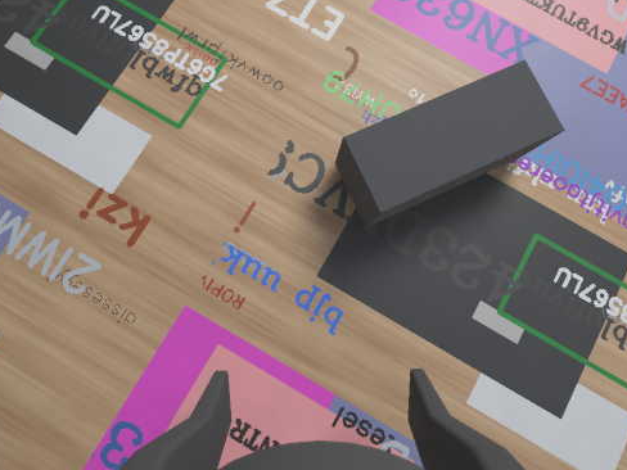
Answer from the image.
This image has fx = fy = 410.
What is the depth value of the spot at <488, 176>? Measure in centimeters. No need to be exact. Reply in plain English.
It's roughly 19 centimeters from the lens.
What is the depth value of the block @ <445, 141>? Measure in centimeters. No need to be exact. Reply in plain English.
It's roughly 16 centimeters from the lens.
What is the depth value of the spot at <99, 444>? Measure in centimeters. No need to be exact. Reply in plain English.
It's roughly 17 centimeters from the lens.
